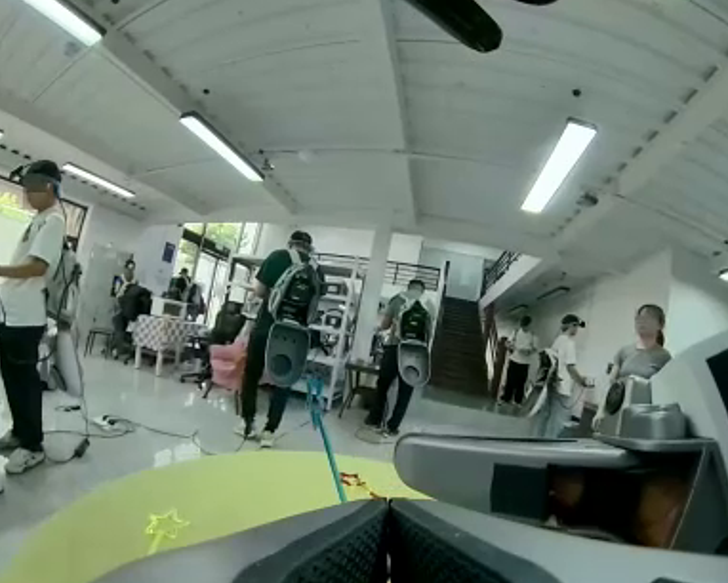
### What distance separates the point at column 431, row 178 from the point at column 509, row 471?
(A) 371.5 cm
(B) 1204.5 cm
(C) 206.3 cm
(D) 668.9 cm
A

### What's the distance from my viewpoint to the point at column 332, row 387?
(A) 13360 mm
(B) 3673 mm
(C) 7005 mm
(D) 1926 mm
B

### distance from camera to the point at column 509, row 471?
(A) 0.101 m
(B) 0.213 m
A

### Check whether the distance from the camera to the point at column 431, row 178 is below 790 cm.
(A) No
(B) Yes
B

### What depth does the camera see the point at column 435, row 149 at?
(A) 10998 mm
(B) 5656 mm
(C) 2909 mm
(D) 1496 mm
C

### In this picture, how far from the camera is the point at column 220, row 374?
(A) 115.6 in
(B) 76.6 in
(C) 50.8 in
A

